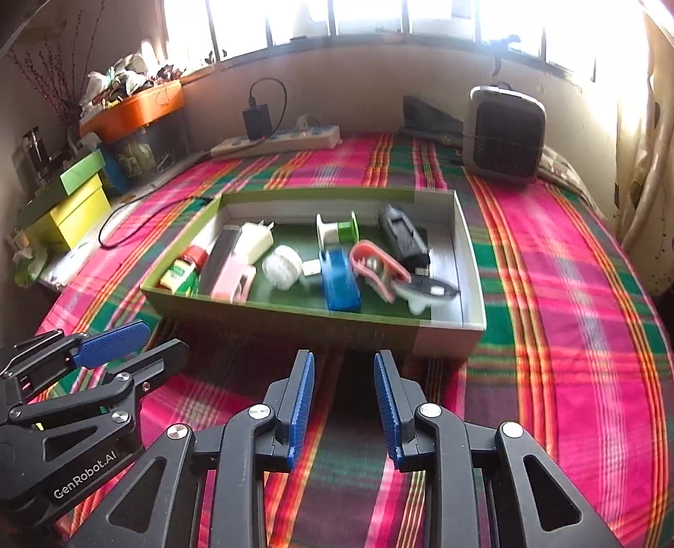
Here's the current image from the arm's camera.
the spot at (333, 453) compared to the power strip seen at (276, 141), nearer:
spot at (333, 453)
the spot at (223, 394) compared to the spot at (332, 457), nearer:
spot at (332, 457)
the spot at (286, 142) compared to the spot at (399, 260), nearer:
spot at (399, 260)
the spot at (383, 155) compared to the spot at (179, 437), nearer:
spot at (179, 437)
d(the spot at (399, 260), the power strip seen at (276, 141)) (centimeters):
37.6
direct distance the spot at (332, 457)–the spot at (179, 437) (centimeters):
8.9
